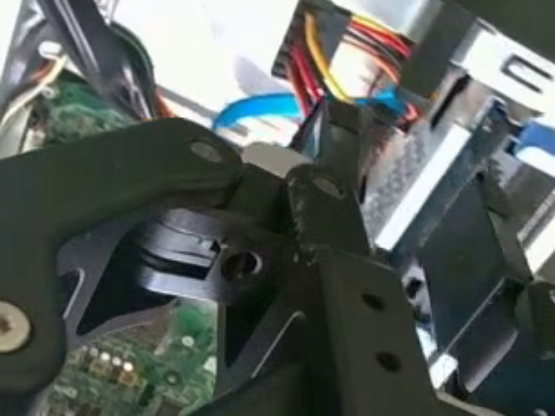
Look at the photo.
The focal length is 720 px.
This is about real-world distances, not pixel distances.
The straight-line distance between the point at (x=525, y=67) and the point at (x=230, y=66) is 0.212 m.
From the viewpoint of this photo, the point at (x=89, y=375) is 0.454 m away.
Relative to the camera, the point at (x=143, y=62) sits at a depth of 0.286 m.
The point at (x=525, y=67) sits 0.162 m from the camera.
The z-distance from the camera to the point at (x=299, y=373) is 0.086 m.
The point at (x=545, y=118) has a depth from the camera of 0.178 m.
